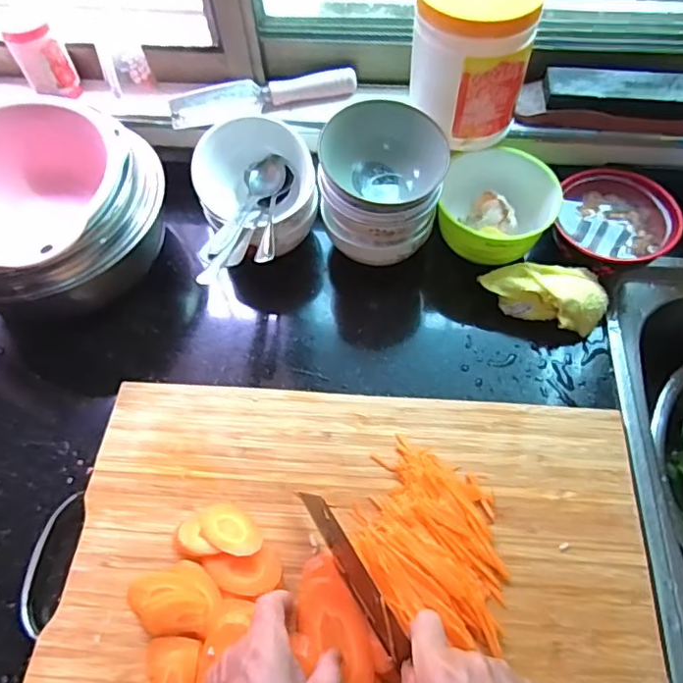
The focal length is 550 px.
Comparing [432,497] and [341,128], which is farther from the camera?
[341,128]

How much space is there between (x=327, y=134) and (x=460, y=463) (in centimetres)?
30.5

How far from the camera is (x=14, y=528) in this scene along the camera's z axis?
1.529 ft

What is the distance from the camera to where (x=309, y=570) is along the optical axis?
41.7 centimetres

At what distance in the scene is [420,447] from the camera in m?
0.458

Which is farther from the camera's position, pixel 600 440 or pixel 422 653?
pixel 600 440

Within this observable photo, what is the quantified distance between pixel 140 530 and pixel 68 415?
145mm

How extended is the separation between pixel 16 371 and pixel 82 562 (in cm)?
21.5

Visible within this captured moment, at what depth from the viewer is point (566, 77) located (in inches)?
21.48

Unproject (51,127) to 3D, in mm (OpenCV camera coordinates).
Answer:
(-286, -212, 549)

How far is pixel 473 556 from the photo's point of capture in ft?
1.349

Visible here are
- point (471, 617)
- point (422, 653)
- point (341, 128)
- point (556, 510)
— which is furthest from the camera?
point (341, 128)

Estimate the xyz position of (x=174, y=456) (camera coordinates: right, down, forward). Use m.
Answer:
(-0.140, 0.096, 0.469)

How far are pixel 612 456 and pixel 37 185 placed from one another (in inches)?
23.95

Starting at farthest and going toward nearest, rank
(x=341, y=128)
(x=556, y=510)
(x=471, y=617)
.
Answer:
(x=341, y=128) → (x=556, y=510) → (x=471, y=617)

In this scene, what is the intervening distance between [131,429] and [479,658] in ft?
1.076

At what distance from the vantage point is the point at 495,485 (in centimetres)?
44.7

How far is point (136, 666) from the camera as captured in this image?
0.394 m

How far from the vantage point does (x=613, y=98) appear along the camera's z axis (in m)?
0.524

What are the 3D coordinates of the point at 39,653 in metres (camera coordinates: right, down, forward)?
(-0.213, 0.220, 0.403)

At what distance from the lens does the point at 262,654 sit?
322 millimetres

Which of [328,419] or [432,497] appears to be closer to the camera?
[432,497]

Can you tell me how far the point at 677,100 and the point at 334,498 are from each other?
1.621ft
